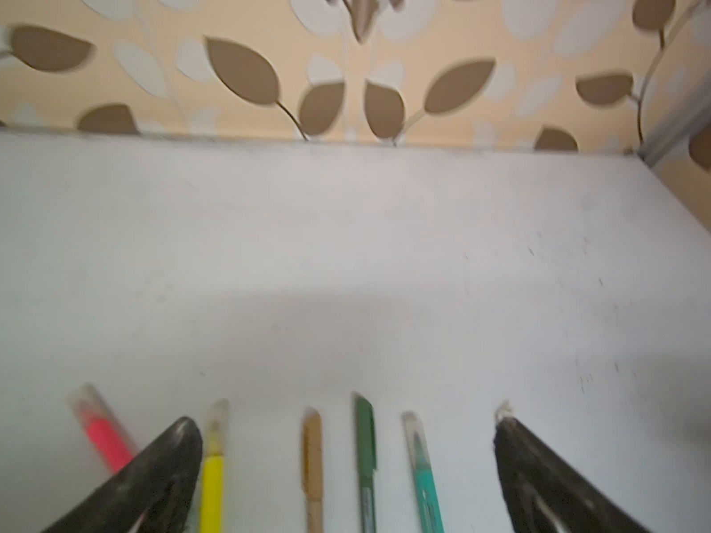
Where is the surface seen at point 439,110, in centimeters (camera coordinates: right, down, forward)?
(14.2, -24.8, 50.9)

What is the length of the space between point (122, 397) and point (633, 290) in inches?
23.67

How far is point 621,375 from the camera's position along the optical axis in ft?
1.101

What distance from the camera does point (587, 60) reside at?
47.4 centimetres

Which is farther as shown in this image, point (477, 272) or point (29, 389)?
point (477, 272)

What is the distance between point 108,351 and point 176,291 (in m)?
0.078

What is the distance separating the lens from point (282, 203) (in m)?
0.415

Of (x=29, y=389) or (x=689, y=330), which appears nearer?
(x=29, y=389)

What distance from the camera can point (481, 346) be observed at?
0.333 meters

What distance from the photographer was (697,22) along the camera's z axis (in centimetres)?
45.1

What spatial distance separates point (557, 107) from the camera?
0.529 meters

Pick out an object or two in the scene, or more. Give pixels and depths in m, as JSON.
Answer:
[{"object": "yellow marker", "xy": [212, 479], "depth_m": 0.235}, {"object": "pink-red marker", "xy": [105, 435], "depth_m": 0.244}, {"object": "green marker", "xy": [424, 471], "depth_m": 0.261}, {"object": "tan pen", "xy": [313, 461], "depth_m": 0.248}, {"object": "table", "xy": [337, 231], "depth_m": 0.400}, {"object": "dark green pen", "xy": [366, 442], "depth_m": 0.260}]

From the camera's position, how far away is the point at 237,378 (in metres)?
0.283

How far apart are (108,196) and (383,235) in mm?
368

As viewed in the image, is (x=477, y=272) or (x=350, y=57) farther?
(x=350, y=57)

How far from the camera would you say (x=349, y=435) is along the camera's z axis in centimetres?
26.8

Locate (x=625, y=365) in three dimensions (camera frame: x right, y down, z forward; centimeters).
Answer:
(30.4, 10.4, 34.3)

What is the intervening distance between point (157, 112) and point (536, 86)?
61.2cm
